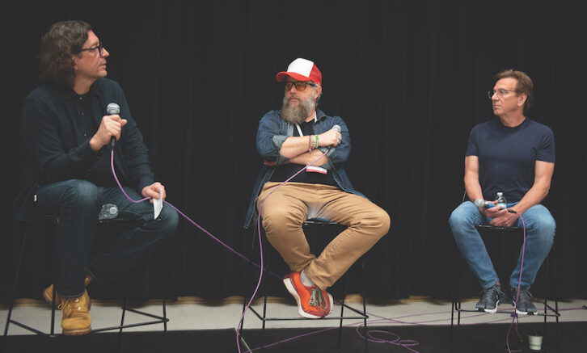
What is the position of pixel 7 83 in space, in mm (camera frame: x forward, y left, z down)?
(3049, 1740, -566)

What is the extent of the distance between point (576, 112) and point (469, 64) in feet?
3.02

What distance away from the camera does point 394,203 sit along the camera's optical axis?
11.7 ft

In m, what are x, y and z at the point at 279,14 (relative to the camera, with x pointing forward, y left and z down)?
(3.40, 0.10, -1.10)

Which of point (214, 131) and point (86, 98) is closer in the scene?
point (86, 98)

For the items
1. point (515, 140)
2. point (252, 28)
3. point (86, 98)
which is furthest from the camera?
point (252, 28)

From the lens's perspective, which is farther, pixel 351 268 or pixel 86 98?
pixel 351 268

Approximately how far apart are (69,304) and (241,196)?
1.52 meters

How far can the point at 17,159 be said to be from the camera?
308cm

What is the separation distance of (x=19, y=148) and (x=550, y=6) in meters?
3.85

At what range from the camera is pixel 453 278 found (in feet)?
8.60

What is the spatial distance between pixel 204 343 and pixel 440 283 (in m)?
1.86

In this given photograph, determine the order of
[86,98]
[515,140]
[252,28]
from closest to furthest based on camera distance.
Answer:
[86,98]
[515,140]
[252,28]

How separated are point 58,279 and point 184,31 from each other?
6.04 feet

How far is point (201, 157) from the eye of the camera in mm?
3334

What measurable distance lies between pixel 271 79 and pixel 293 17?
1.48 ft

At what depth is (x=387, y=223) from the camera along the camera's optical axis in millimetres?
2461

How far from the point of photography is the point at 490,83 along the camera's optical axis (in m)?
3.70

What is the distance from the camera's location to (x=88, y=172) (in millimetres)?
2324

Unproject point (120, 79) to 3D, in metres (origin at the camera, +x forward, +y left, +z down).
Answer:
(3.19, 1.10, -0.62)

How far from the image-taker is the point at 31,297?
3119 millimetres

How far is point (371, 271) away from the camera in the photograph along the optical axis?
3.52 meters
